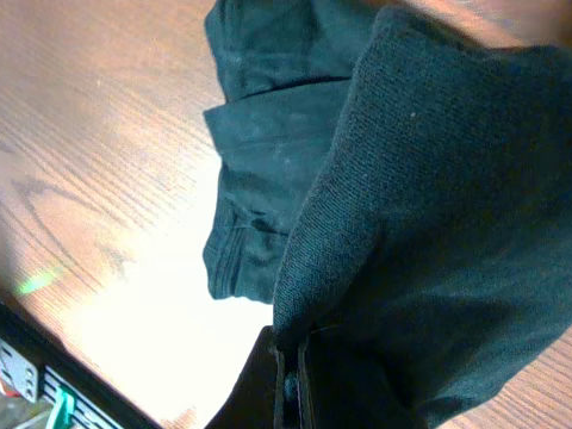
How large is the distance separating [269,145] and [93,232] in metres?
0.195

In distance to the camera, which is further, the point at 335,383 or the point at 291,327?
the point at 291,327

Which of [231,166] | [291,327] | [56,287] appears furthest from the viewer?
[56,287]

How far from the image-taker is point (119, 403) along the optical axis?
1.287 ft

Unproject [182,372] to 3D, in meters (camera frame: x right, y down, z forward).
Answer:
(-0.089, 0.136, 0.333)

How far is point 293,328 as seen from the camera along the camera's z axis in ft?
0.288

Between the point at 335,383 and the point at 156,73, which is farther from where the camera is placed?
the point at 156,73

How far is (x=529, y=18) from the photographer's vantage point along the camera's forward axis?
15.2 centimetres

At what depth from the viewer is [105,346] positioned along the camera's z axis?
1.224 feet

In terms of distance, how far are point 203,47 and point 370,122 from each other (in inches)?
6.33

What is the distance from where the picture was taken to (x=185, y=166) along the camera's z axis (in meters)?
0.254

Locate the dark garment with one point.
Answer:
(471,204)

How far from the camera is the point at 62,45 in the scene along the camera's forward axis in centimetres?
26.3

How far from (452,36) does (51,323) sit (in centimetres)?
43.9

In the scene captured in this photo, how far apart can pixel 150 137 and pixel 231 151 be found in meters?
0.071

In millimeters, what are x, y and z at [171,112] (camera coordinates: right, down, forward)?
(-73, -64, 244)

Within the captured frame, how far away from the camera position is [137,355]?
1.160 ft

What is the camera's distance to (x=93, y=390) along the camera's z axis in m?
0.394
